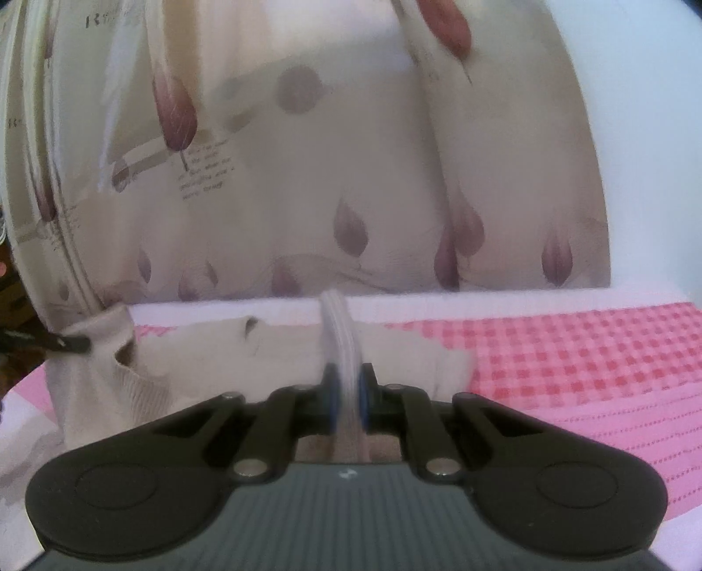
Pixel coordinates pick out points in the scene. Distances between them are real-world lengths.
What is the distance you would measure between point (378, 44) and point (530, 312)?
41.1cm

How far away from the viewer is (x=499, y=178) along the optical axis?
365 mm

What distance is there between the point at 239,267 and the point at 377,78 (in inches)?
15.17

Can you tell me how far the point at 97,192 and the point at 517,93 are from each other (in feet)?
2.736

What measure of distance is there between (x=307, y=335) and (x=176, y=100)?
422 mm

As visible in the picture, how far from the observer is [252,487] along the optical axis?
0.050 m

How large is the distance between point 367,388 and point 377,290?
16.69 inches

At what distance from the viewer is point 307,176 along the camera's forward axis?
47.0cm

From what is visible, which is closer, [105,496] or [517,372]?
[105,496]

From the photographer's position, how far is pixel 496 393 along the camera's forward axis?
267 mm

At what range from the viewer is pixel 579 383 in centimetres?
24.4

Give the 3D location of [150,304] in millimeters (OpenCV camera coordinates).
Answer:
(-486, 25, 685)

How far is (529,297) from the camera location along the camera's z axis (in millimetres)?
406

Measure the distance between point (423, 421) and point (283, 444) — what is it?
0.033m

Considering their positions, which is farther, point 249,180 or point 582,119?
point 249,180

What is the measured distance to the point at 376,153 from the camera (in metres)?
0.428

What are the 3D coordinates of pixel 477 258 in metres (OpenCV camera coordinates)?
(0.169, -0.048, 0.421)

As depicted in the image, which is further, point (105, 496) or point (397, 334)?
point (397, 334)

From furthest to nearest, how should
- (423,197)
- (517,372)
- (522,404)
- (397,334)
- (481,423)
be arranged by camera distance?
(423,197) → (397,334) → (517,372) → (522,404) → (481,423)

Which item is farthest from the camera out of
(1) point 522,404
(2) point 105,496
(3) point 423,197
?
(3) point 423,197

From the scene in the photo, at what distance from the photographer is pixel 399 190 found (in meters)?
0.442

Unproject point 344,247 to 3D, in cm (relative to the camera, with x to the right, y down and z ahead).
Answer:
(-1.2, -7.3, 50.6)

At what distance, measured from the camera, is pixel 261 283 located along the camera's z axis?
0.571 metres
